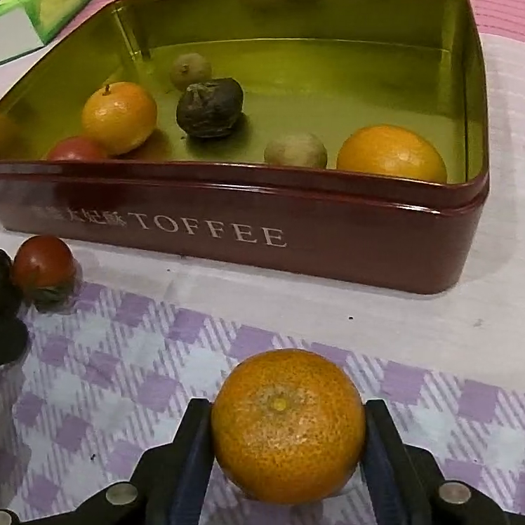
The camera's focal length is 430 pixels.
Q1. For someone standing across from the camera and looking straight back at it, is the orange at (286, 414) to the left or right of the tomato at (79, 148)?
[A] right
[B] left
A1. [B]

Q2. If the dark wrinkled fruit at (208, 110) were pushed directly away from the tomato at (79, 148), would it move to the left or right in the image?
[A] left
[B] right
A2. [B]

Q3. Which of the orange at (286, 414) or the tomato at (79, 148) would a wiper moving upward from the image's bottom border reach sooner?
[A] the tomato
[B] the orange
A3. [B]

